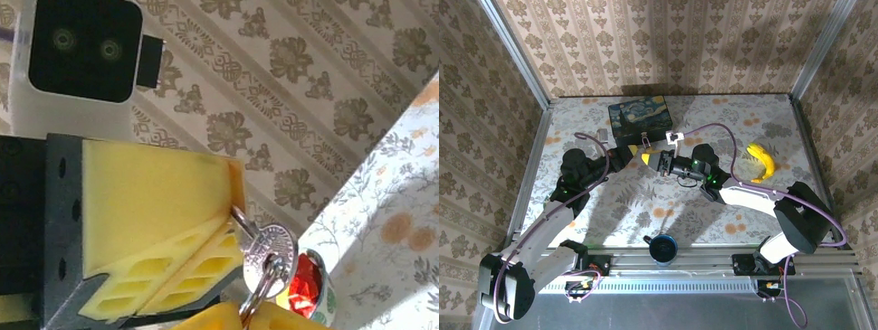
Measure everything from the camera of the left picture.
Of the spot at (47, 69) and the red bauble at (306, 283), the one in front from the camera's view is the spot at (47, 69).
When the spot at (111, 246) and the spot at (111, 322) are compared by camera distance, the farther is the spot at (111, 322).
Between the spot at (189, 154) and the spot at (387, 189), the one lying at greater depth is the spot at (387, 189).
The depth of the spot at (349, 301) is 17.7 inches.
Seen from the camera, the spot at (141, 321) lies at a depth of 5.5 inches.
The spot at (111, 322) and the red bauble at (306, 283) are 12.3 inches apart.
